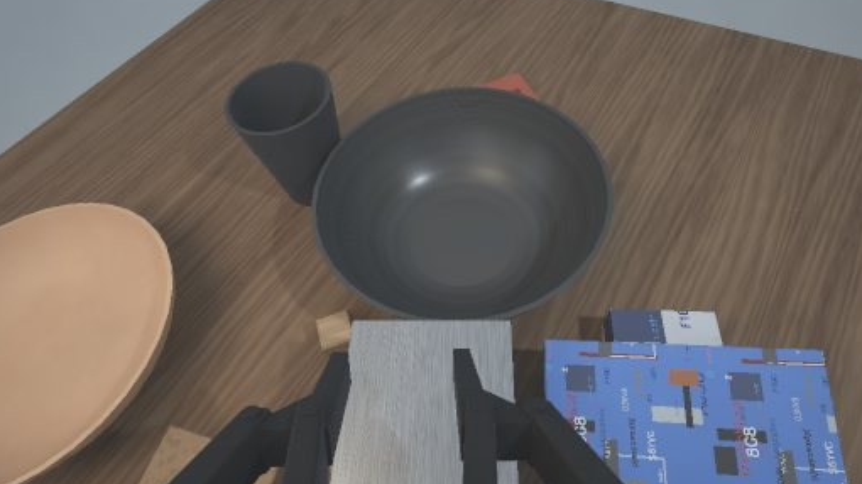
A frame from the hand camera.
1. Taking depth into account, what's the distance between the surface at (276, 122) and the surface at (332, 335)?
About 0.17m.
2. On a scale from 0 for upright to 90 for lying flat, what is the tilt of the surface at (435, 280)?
About 83°.
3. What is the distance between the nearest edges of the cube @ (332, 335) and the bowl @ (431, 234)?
About 0.02m.
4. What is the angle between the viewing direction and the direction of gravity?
About 34°.
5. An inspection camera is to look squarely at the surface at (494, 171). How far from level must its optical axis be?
About 49°.
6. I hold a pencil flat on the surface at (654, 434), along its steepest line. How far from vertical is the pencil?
About 75°.
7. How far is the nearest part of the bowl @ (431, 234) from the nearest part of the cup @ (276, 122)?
About 0.01m.
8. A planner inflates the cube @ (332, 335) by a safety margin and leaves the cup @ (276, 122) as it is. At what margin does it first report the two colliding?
About 0.10m.
